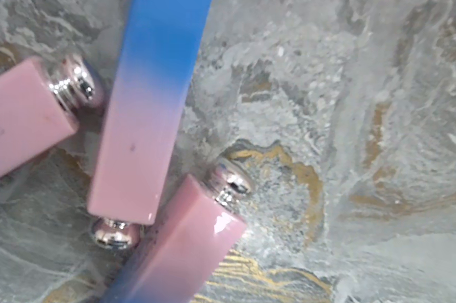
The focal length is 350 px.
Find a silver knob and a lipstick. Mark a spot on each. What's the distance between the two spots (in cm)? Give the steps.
Silver knob: pixel (114, 234), depth ≈ 10.1 cm
Lipstick: pixel (142, 70), depth ≈ 8.6 cm
Gap across the image ≈ 4.1 cm
Depth gap = 10.1 - 8.6 = 1.5 cm
Straight-line distance = sqrt(gap across the image^2 + depth gap^2) = sqrt(4.1^2 + 1.5^2) = 4.4 cm
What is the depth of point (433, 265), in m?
0.153
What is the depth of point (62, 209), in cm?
11.3
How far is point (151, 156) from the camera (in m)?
0.094
